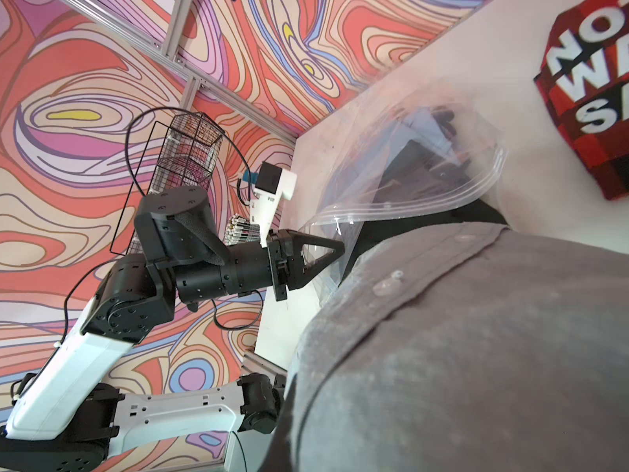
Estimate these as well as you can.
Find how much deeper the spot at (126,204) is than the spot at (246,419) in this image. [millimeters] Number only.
220
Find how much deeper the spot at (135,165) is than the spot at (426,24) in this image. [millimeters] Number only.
135
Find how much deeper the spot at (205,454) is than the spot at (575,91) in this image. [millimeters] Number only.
422
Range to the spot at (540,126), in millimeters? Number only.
367
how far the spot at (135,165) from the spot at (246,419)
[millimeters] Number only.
642
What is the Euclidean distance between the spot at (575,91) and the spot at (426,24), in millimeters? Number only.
375
